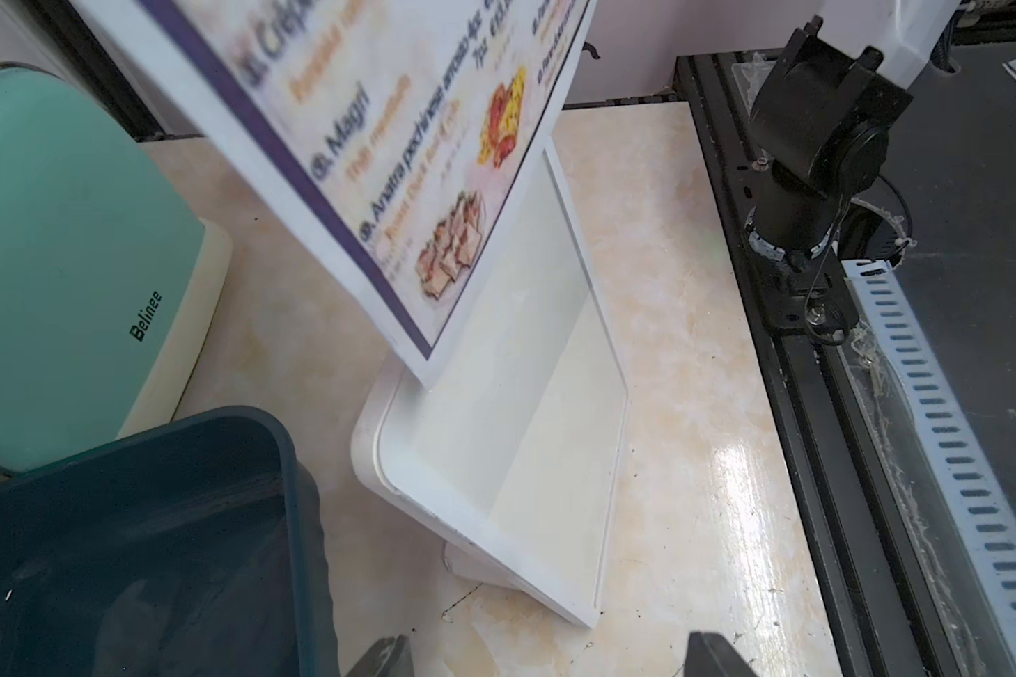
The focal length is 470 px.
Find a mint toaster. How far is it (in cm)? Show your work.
Location: (47, 268)
Edges: (50, 75), (50, 461)
Span in the image = 461 - 75 = 386 px
Real span ≈ 24.7 cm
Depth = focal length * real span / span in the image = 470 * 24.7 / 386 = 30.1 cm
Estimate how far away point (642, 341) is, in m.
0.396
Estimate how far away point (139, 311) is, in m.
0.363
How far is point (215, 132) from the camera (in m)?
0.059
